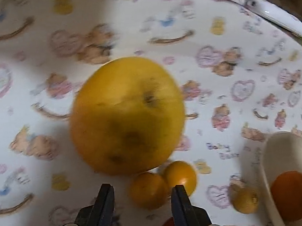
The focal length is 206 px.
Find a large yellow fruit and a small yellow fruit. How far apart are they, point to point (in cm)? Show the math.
Large yellow fruit: pixel (128, 115), depth ≈ 11.9 cm
Small yellow fruit: pixel (245, 200), depth ≈ 15.5 cm
Offset in the image plane ≈ 11.9 cm
Depth offset = 15.5 - 11.9 = 3.6 cm
Straight-line distance = sqrt(offset in the image plane^2 + depth offset^2) = sqrt(11.9^2 + 3.6^2) = 12.4 cm
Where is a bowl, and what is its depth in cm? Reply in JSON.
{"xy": [286, 148], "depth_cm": 22.1}
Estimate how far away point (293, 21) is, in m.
0.16
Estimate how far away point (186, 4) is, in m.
0.14
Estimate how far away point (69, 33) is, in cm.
13.7
